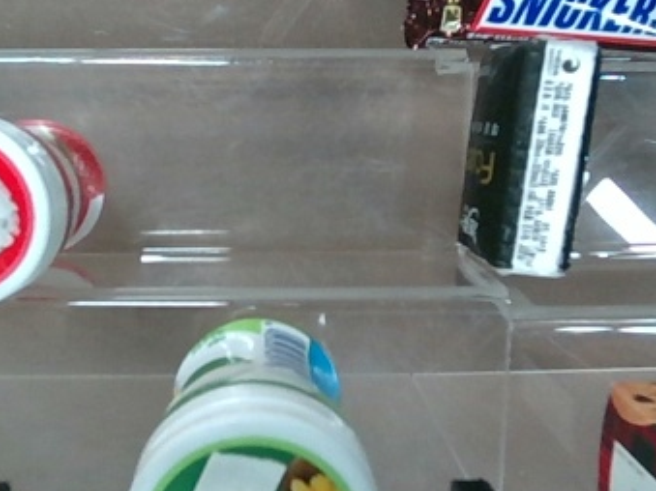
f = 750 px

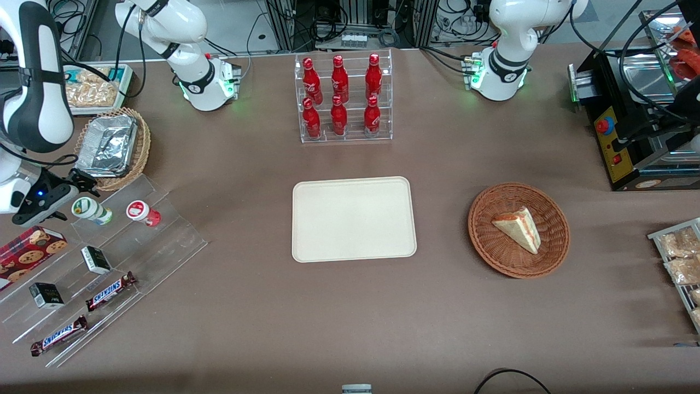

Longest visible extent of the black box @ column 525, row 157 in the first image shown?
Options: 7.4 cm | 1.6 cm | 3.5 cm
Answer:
7.4 cm
